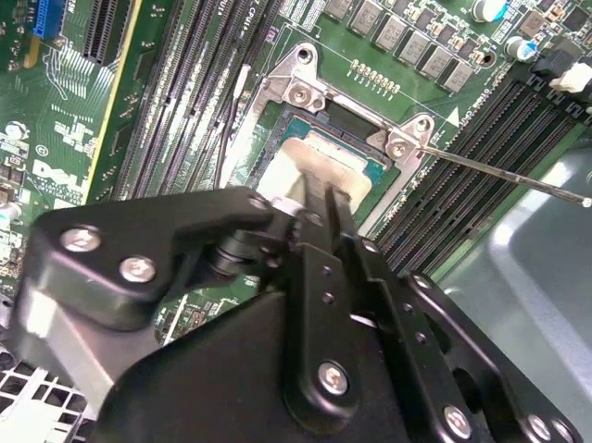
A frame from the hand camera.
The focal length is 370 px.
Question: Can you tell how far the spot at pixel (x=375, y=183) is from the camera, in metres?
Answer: Its depth is about 0.166 m.

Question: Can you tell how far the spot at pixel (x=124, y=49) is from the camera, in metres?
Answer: Its depth is about 0.108 m.

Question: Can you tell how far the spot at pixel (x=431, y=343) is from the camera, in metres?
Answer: Its depth is about 0.089 m.

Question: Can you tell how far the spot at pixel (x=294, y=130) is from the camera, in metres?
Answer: Its depth is about 0.149 m.

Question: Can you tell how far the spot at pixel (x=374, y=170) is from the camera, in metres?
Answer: Its depth is about 0.157 m.

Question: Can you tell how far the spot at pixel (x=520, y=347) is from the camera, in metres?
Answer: Its depth is about 0.146 m.

